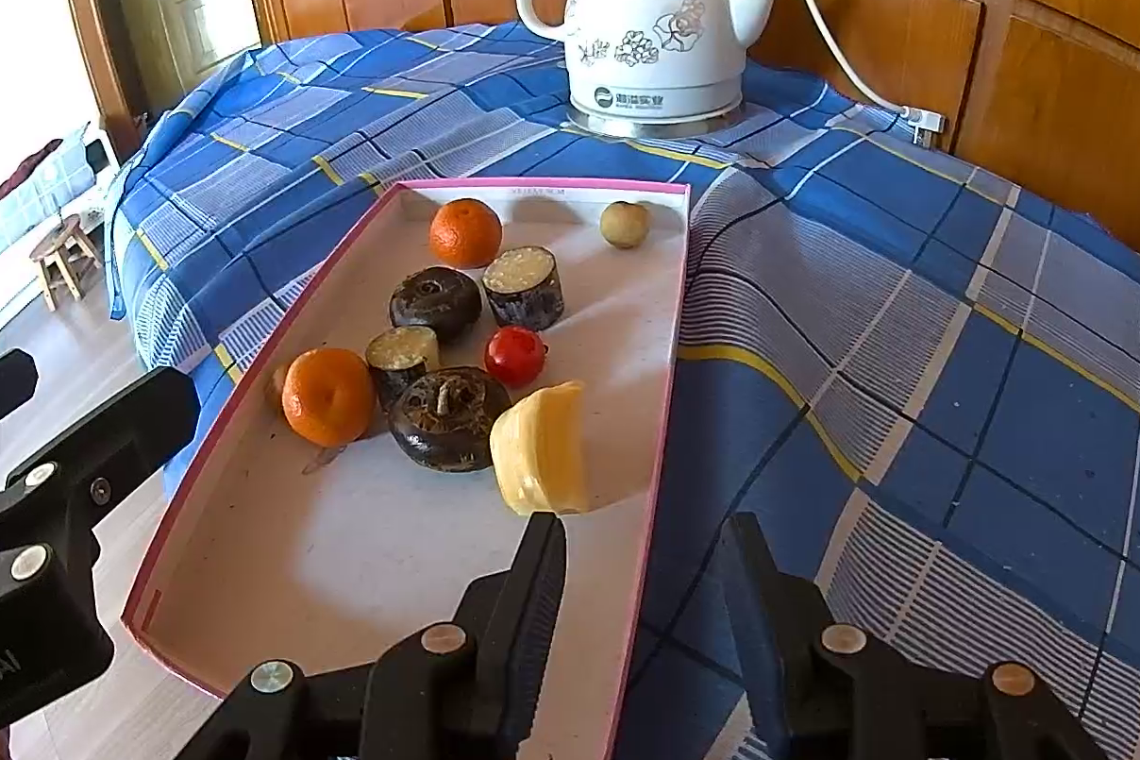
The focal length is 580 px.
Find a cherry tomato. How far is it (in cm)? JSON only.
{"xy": [514, 350], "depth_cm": 23.7}
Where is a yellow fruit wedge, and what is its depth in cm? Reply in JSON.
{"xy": [536, 440], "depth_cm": 18.7}
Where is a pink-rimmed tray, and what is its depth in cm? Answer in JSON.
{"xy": [274, 555], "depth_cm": 19.1}
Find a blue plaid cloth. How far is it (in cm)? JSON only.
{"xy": [981, 419], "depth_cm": 24.6}
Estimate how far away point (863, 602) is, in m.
0.186
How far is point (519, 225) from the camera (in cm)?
33.9
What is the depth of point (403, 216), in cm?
33.8
